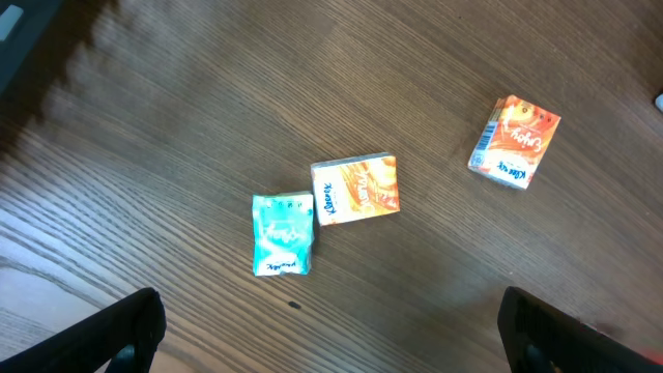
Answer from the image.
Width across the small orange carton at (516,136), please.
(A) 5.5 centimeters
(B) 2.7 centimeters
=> A
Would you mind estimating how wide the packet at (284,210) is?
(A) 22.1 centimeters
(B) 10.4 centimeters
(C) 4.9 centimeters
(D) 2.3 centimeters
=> C
